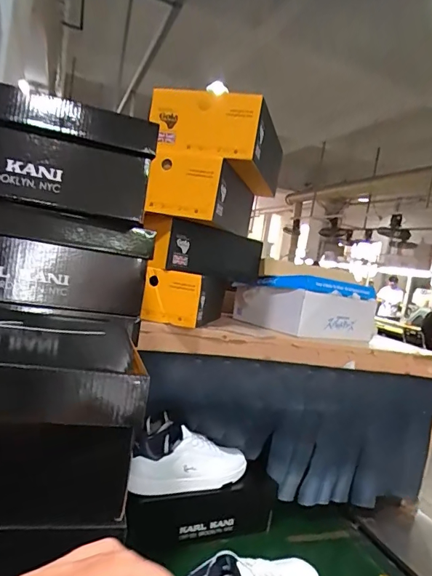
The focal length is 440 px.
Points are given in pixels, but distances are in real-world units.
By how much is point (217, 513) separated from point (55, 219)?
0.738 metres

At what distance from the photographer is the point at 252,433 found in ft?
3.270

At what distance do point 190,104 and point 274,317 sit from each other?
0.528 metres

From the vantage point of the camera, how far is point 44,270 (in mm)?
555

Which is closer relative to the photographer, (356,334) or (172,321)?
(172,321)

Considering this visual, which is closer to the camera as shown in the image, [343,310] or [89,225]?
[89,225]

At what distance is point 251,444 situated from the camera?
103.7 centimetres

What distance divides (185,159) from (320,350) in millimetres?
516

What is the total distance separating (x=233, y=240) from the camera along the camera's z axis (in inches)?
39.50

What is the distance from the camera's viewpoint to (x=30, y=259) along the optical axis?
21.63 inches

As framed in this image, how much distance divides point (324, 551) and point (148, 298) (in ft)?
2.450

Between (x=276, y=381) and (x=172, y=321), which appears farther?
(x=276, y=381)

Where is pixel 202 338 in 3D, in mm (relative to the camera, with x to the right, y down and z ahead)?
(-28, 104, 894)

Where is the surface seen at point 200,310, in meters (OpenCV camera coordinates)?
(-0.032, 0.045, 0.892)

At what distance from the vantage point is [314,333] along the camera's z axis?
1060mm

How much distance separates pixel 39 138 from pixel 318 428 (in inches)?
32.85

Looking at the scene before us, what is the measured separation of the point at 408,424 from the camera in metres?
1.091

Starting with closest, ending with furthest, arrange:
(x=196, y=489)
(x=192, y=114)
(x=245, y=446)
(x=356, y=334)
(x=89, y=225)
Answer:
(x=89, y=225)
(x=192, y=114)
(x=196, y=489)
(x=245, y=446)
(x=356, y=334)

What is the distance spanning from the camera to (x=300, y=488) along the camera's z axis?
1051 millimetres

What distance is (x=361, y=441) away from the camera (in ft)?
3.450

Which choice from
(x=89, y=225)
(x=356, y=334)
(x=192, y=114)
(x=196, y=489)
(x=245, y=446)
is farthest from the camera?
(x=356, y=334)

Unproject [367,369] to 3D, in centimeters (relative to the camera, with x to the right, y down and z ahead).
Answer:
(36.8, 19.9, 105.9)

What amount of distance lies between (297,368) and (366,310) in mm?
293
